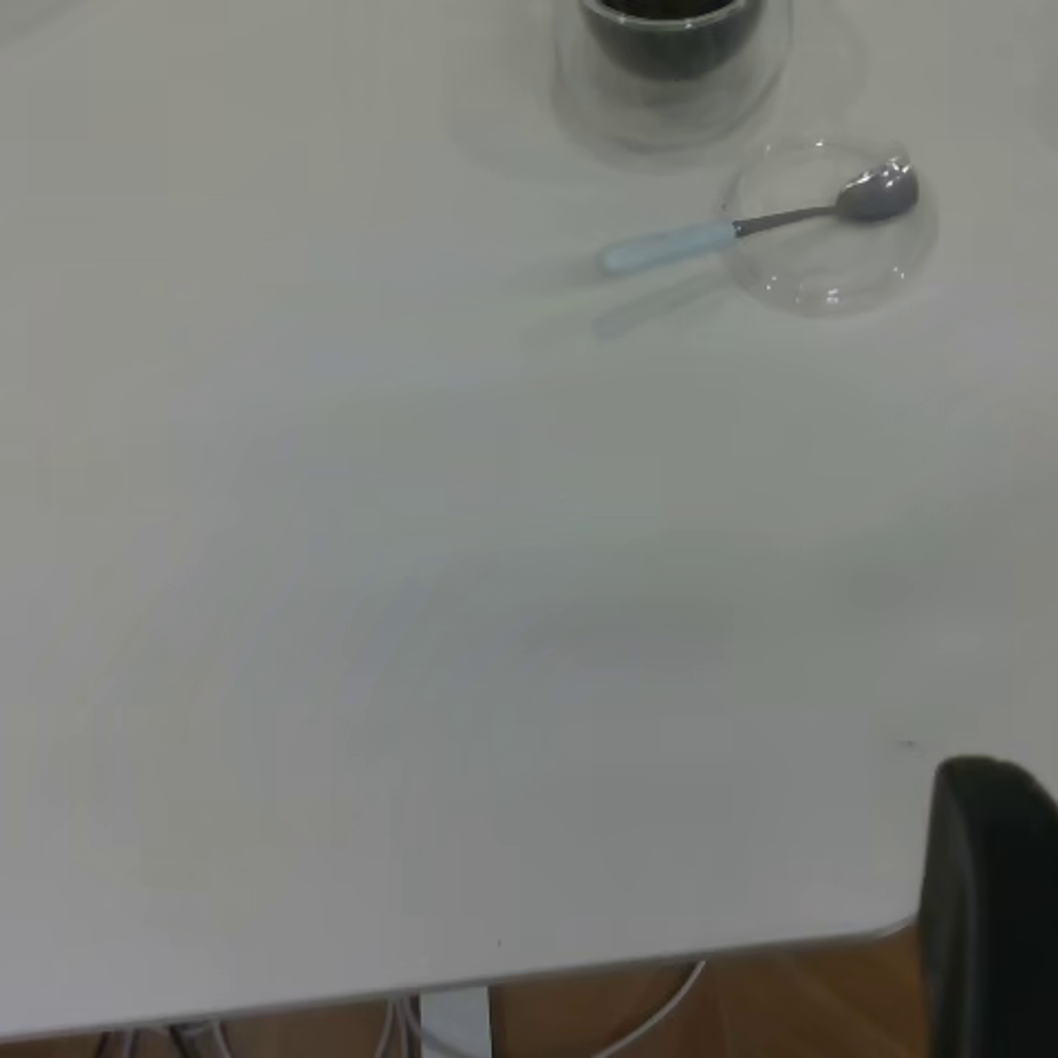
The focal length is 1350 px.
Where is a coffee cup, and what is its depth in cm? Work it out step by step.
Pixel: (673, 56)
Edge pixels: (598, 40), (746, 40)
Span in the image = 746 - 598 = 148 px
True span ≈ 5.9 cm
Distance from the camera = focal length * true span / span in the image = 1350 * 5.9 / 148 = 53.8 cm
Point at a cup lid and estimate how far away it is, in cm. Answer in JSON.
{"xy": [834, 239], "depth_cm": 55.7}
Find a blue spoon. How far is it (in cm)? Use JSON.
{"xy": [662, 247], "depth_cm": 56.2}
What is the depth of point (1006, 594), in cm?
48.4
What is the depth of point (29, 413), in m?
0.55
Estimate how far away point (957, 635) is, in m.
0.48
